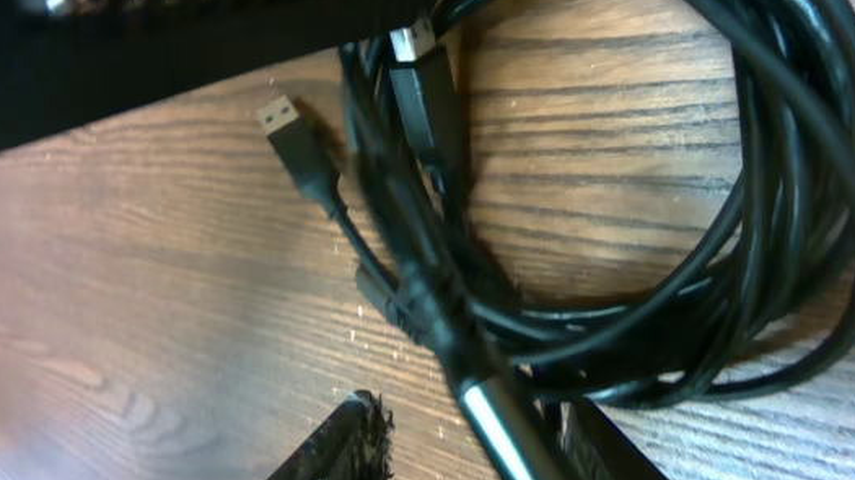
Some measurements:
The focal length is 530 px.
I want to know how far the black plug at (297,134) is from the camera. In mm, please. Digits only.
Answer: 176
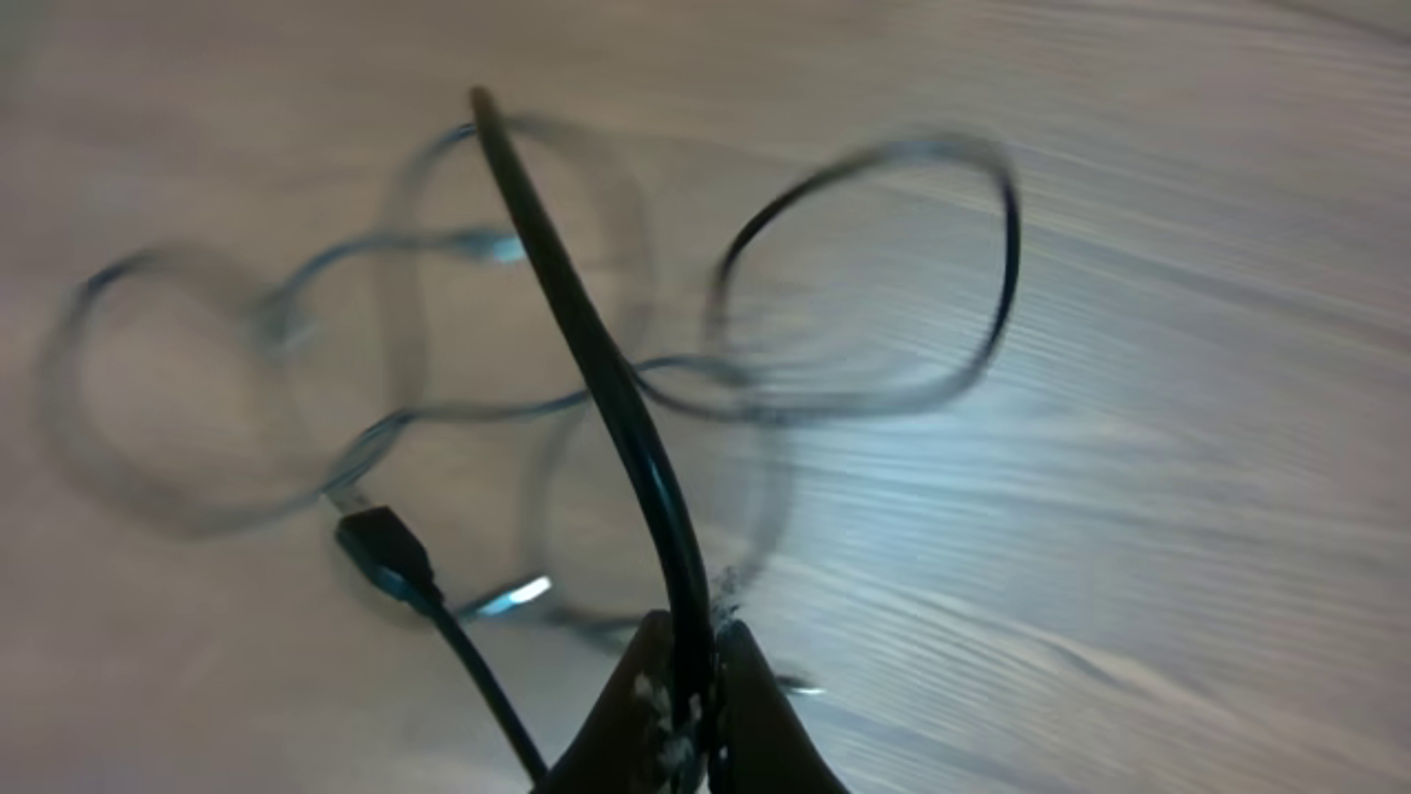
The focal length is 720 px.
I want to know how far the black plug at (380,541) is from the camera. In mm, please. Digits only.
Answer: 397
